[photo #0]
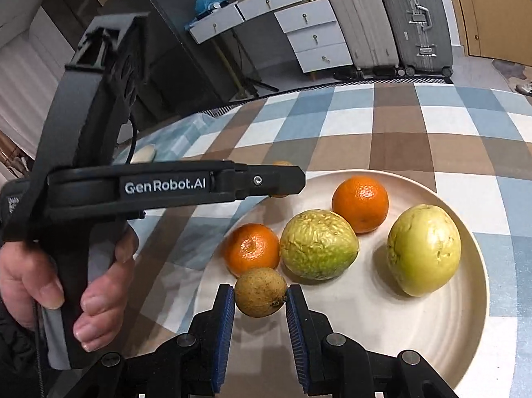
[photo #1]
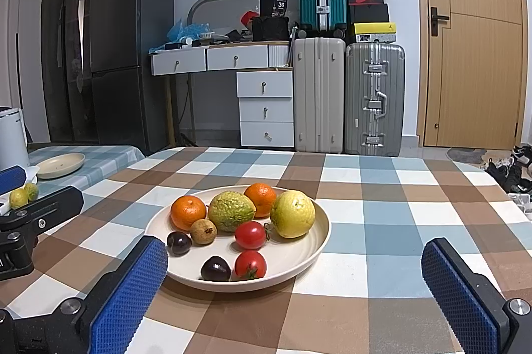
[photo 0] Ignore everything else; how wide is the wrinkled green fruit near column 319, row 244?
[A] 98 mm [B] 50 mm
[B] 50 mm
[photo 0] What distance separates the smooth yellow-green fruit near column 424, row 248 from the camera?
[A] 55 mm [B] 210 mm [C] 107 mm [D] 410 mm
[C] 107 mm
